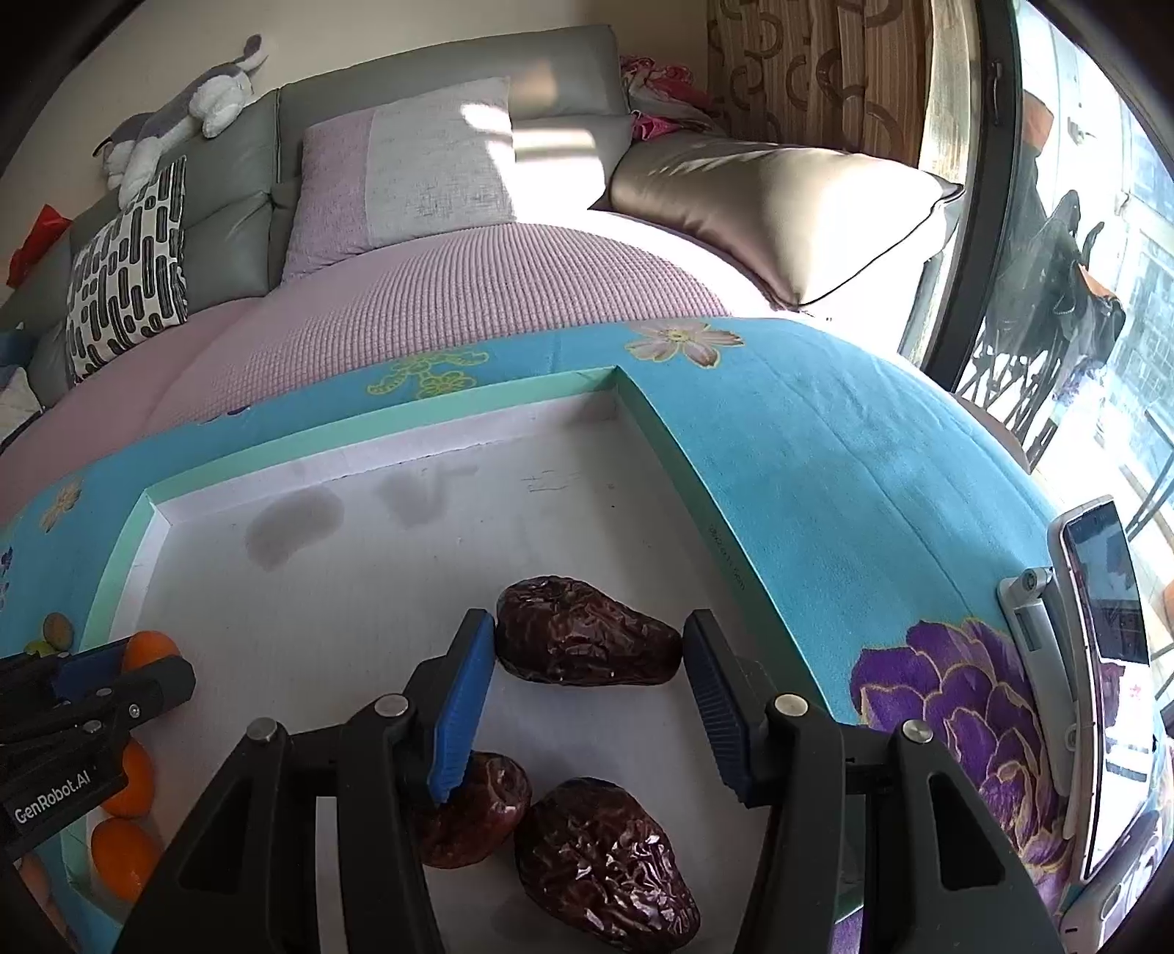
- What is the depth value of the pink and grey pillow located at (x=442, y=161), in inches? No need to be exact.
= 20
